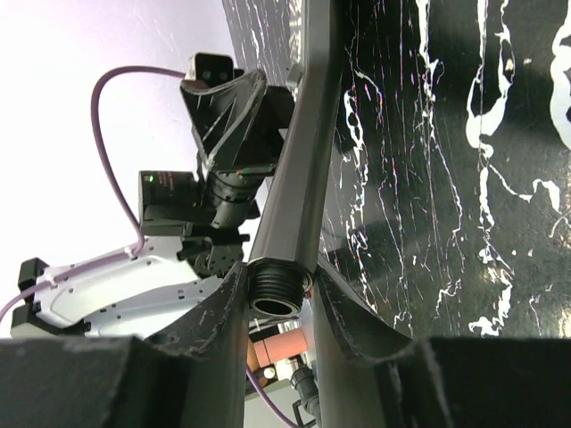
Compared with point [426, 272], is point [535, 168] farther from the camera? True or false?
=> false
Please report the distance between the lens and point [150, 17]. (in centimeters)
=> 69.2
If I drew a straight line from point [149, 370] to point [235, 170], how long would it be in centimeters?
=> 25.5
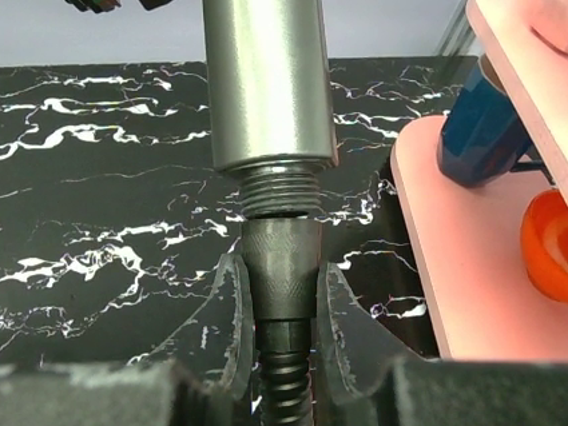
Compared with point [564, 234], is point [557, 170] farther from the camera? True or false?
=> false
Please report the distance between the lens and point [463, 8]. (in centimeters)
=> 71.3
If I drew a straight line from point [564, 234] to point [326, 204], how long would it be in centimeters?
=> 20.9
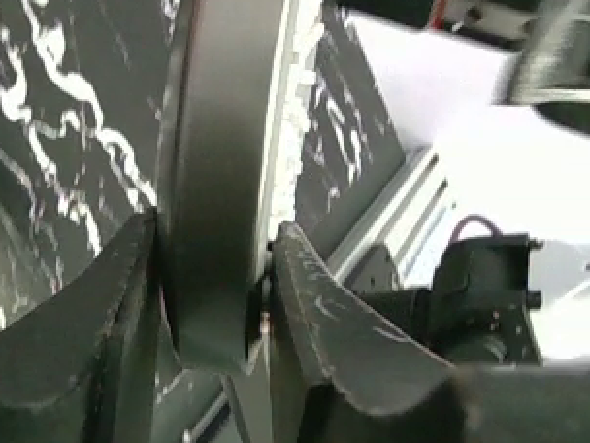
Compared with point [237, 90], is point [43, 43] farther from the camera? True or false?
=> true
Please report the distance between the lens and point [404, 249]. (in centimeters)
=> 73.6
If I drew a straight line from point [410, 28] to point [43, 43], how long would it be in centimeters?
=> 21.2
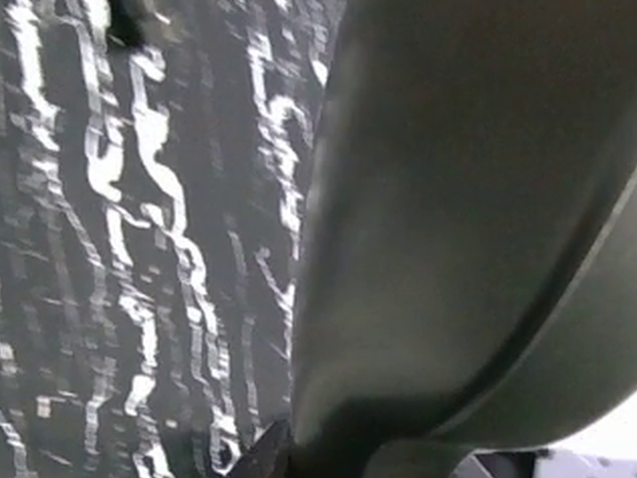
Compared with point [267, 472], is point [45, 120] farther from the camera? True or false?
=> true
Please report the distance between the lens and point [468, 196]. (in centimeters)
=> 8.5
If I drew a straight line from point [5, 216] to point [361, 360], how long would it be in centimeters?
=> 25.0
